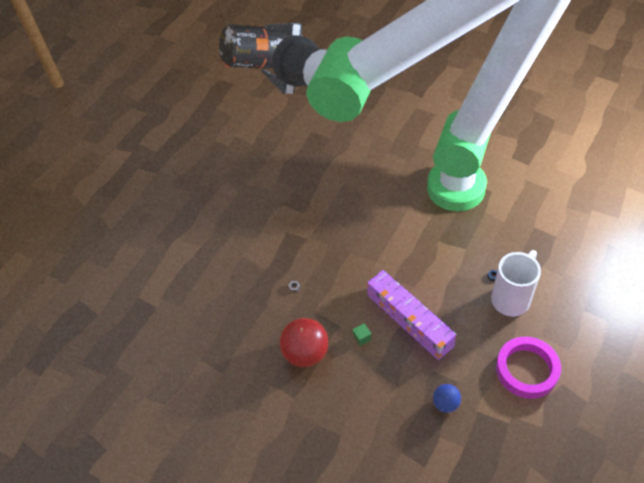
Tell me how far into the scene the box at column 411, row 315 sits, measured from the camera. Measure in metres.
Around 1.21 m.
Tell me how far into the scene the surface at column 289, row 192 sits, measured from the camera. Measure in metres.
Around 1.45 m.
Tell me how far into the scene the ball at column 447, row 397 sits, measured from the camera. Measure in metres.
Around 1.12 m.
